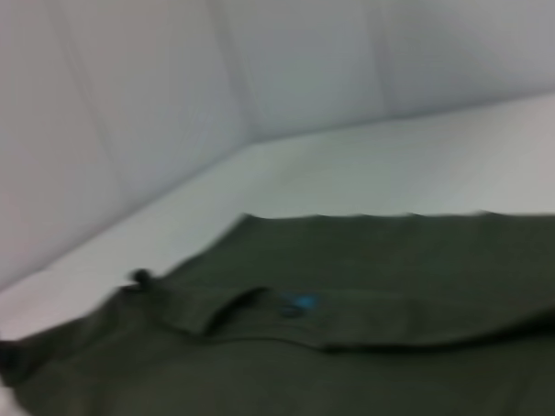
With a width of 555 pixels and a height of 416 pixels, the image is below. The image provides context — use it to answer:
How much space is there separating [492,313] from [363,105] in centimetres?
75.9

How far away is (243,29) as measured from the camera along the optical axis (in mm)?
1216

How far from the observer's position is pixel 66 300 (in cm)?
76.1

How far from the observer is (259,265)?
65.0cm

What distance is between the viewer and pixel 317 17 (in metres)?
1.094

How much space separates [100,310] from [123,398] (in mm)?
217

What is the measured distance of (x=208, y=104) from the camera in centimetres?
123.1

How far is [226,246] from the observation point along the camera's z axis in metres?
0.748

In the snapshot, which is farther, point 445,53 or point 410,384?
point 445,53

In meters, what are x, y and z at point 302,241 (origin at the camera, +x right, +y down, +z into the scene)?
(0.030, 0.041, 0.677)

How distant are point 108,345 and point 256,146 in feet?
2.599

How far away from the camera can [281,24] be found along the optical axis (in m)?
1.151

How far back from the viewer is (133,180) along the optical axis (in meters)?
1.087

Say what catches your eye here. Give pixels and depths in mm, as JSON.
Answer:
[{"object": "shirt", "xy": [347, 355], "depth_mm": 426}]

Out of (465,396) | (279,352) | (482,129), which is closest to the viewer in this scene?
(465,396)

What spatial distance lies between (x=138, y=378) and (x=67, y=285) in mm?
372

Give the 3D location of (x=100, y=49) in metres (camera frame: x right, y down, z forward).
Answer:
(-0.325, -0.291, 1.032)

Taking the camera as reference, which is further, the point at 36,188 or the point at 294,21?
the point at 294,21
